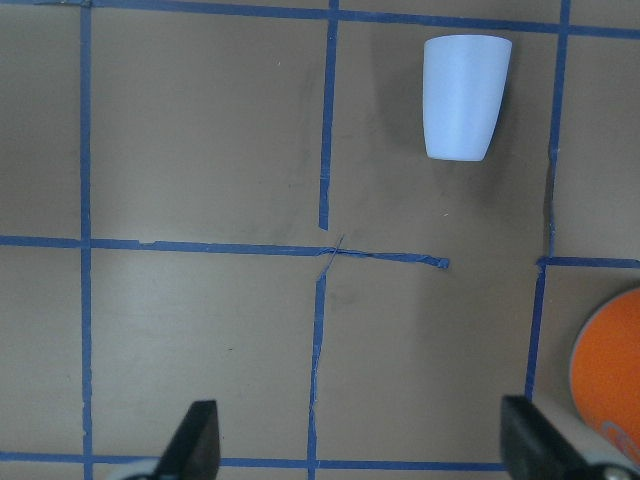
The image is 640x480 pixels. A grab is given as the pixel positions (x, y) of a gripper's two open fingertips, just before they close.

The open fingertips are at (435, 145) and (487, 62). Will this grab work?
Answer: No

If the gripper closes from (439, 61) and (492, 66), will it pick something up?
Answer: No

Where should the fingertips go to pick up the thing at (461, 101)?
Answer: [[414, 99], [507, 109]]

